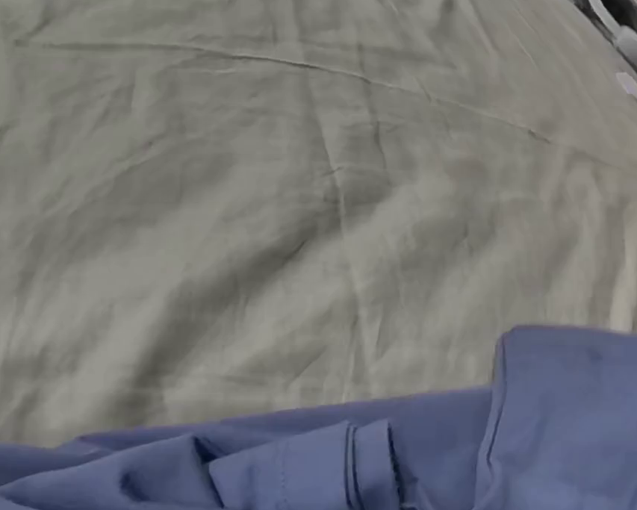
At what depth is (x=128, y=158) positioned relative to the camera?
0.161 metres

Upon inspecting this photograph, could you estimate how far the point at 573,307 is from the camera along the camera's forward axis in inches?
8.50

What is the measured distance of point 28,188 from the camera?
14.0 centimetres

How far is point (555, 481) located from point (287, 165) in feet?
0.571

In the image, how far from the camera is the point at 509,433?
14.2 centimetres

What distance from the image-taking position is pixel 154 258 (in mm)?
144

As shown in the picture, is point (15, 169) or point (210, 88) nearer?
point (15, 169)

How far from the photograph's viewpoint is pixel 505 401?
0.149m

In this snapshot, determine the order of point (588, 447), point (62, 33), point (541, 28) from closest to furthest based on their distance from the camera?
point (588, 447) → point (62, 33) → point (541, 28)

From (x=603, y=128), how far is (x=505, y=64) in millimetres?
144

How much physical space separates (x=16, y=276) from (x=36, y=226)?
2.1 centimetres

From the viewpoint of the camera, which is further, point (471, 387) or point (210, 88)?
point (210, 88)

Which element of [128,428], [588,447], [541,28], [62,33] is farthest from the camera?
[541,28]

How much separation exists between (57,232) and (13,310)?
0.032m

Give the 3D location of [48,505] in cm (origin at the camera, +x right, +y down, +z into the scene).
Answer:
(-7.8, 6.6, 8.9)

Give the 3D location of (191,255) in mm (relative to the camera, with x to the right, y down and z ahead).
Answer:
(-46, -1, 149)

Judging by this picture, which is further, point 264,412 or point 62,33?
point 62,33

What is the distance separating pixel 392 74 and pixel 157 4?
0.151m

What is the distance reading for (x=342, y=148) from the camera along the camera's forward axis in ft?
0.670

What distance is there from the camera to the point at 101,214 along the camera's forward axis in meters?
0.146

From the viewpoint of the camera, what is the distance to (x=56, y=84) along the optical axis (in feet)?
0.558

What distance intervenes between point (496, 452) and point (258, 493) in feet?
0.300

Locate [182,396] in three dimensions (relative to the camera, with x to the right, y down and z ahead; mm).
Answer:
(-43, 43, 124)
